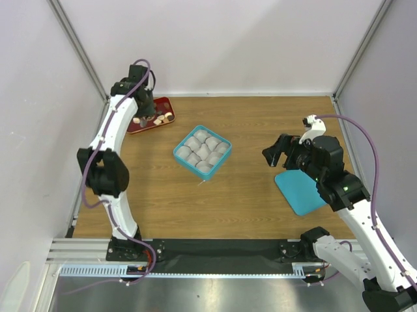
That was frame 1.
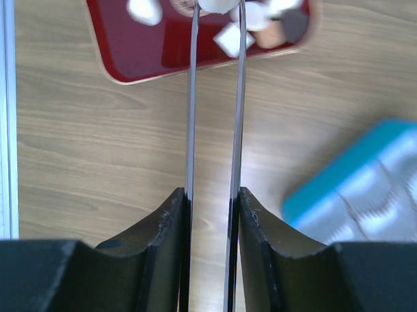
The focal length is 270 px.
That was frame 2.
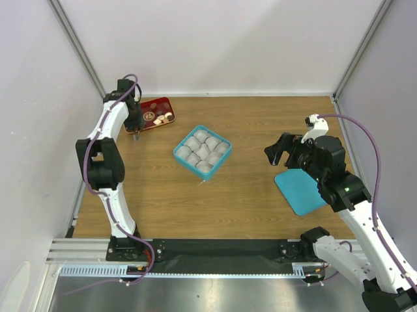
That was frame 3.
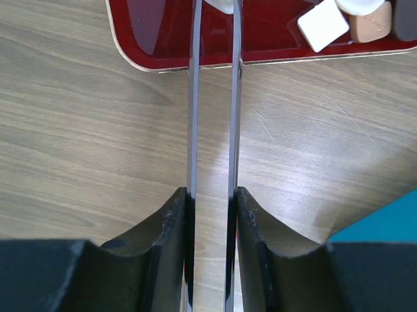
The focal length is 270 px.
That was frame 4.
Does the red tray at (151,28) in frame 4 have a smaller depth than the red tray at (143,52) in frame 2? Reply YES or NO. YES
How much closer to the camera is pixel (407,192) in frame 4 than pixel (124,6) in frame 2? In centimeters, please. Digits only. 4.9
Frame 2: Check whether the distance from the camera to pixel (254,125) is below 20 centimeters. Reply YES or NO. NO
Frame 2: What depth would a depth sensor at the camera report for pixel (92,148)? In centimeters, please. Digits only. 34.9
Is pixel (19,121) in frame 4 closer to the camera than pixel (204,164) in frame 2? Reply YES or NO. YES
